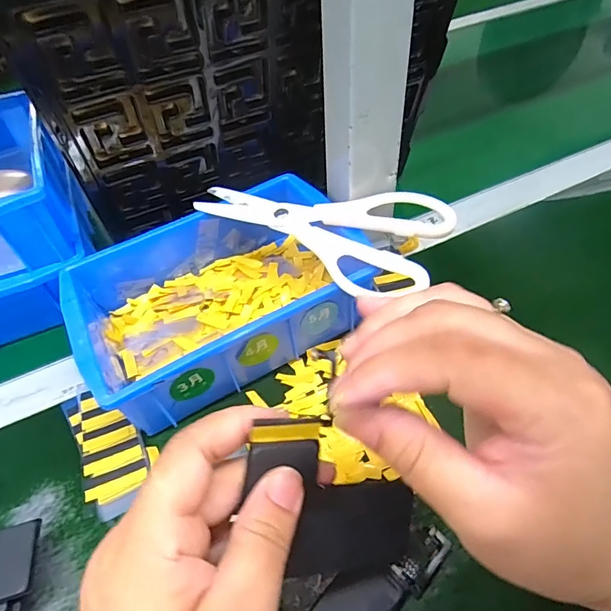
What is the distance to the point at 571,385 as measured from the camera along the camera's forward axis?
0.411 feet

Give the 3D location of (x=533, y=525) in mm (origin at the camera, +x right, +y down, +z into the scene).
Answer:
(64, 62, 125)

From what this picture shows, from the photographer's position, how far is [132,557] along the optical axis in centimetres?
12.8

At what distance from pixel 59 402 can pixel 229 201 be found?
7.62 inches

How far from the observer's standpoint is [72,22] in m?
0.231

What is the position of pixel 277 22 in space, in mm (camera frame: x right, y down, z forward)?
(-18, -181, 283)

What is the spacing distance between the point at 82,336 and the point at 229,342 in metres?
0.094

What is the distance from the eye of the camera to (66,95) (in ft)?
0.857

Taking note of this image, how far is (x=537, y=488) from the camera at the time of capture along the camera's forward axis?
0.126m

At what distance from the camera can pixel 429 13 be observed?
12.77 inches

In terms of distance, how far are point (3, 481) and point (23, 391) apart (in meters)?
0.068

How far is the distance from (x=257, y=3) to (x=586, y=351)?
1.060 ft

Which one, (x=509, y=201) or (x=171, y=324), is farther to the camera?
(x=509, y=201)

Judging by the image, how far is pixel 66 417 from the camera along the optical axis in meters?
0.310

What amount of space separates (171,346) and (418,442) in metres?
0.226

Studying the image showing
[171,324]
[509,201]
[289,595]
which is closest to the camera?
[289,595]

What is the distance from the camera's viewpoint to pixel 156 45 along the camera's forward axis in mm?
257

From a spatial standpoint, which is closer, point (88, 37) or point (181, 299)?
point (88, 37)

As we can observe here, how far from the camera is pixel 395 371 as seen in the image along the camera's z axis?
0.133 meters

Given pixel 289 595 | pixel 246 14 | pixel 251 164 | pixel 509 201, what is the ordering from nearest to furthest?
pixel 289 595
pixel 246 14
pixel 251 164
pixel 509 201

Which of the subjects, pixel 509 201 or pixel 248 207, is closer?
pixel 248 207

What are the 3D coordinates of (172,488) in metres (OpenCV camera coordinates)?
(-0.042, 0.058, 0.139)

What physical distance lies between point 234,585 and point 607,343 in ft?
1.022
